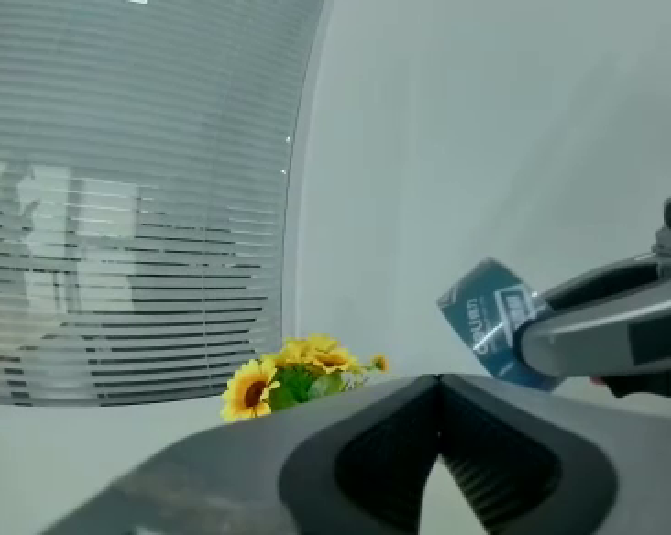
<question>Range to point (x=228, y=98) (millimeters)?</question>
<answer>Roughly 514 millimeters.</answer>
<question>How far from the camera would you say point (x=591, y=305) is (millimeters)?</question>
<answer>89 millimeters or so.</answer>
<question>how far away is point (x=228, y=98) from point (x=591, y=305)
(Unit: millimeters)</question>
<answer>~651 millimeters</answer>
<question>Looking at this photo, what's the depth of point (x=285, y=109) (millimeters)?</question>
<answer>It's 561 millimeters away.</answer>
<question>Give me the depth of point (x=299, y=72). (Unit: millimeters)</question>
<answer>Estimated at 551 millimeters.</answer>
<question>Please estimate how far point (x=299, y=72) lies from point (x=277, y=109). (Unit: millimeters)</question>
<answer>Estimated: 104 millimeters.</answer>
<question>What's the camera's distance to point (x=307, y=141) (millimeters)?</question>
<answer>That's 570 millimeters.</answer>
